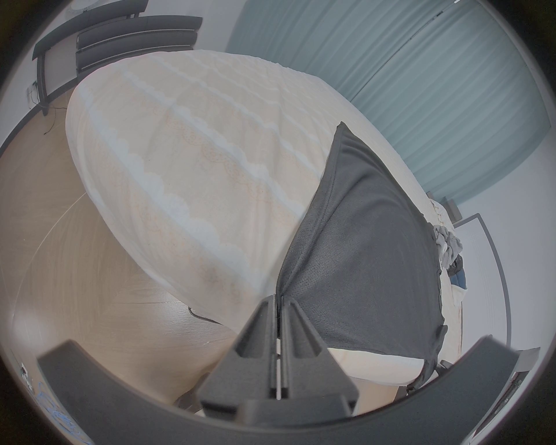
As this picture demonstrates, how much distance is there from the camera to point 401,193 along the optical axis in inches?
13.37

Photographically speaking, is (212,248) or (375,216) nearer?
(212,248)

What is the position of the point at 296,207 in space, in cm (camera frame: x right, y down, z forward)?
(1.9, -1.4, 14.6)

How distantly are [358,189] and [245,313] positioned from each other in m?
0.224

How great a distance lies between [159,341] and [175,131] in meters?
0.536

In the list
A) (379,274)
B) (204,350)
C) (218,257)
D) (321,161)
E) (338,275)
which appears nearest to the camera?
(218,257)

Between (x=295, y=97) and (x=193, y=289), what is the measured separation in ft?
1.362

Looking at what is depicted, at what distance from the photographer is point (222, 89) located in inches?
6.89

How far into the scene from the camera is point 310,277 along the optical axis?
124 millimetres

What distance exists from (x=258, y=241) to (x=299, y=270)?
4.2 cm

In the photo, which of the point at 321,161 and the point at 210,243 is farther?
the point at 321,161

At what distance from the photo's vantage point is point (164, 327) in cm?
32.2

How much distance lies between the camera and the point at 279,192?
0.469ft

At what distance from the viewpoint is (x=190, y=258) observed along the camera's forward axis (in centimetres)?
9.5

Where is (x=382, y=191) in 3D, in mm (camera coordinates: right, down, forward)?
(214, -62, 263)

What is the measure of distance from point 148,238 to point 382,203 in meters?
0.328

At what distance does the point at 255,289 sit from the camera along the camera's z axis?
102 millimetres

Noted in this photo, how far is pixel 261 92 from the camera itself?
0.747 feet

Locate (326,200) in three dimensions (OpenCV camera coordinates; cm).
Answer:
(5.6, -2.5, 16.4)

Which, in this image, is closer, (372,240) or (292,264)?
(292,264)

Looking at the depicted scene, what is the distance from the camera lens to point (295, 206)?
146mm

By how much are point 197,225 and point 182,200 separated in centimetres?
2.3

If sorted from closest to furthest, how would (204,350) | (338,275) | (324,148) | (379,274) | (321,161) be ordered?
1. (338,275)
2. (379,274)
3. (321,161)
4. (324,148)
5. (204,350)
